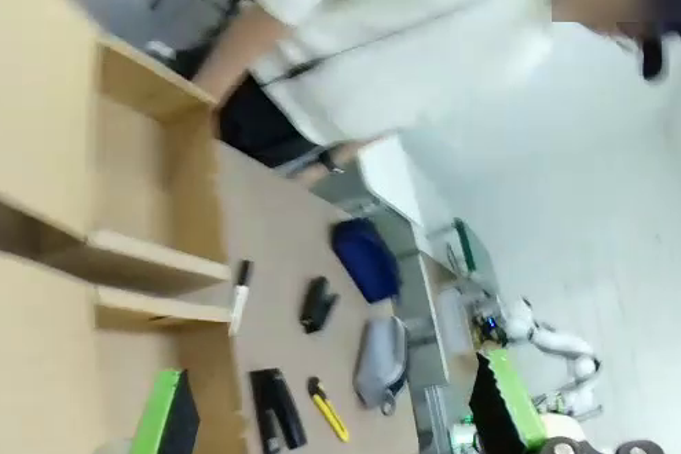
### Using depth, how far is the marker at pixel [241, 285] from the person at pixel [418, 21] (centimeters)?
Around 49.8 cm

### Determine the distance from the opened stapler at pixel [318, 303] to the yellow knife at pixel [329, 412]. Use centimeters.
Around 18.9 cm

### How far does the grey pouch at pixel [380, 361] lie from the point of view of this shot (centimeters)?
Around 96.4 cm

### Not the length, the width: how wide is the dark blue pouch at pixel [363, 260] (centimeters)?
Around 10.9 cm

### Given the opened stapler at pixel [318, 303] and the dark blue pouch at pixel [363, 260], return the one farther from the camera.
The dark blue pouch

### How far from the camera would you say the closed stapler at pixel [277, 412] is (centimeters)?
Around 66.4 cm

